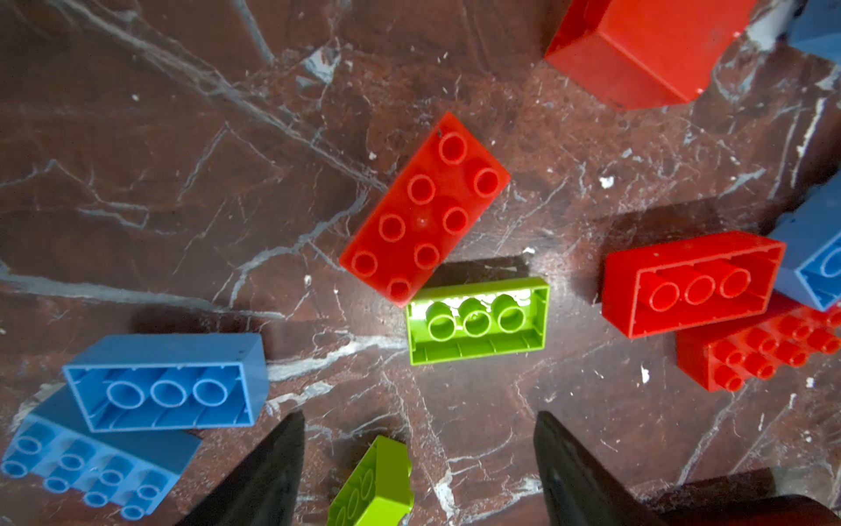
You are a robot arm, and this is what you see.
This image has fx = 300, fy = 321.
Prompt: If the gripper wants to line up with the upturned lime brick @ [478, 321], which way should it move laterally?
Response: right

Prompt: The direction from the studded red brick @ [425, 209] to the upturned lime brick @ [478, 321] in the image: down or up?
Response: down

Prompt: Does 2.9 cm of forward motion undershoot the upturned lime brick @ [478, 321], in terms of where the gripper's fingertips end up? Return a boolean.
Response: true

